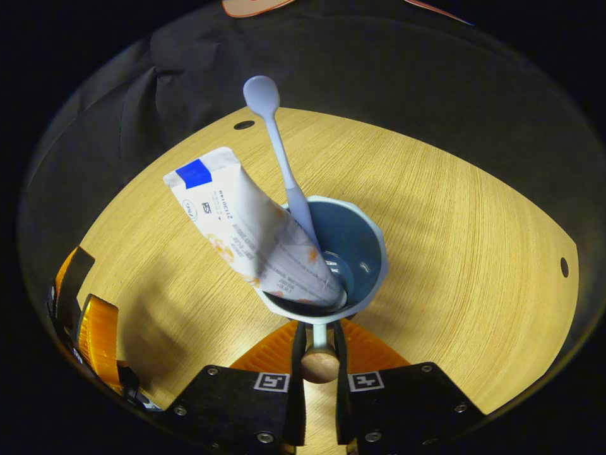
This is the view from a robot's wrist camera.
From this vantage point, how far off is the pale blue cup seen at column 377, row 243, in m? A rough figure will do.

It's 0.11 meters away.

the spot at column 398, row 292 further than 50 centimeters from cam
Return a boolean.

false

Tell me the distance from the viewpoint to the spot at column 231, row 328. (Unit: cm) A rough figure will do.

Roughly 20 centimeters from the viewpoint.

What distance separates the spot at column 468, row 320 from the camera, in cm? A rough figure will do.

Roughly 16 centimeters.

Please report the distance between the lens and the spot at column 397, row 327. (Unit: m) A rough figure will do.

Around 0.18 meters.

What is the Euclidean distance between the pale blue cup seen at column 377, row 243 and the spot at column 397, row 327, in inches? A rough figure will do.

Just about 6 inches.

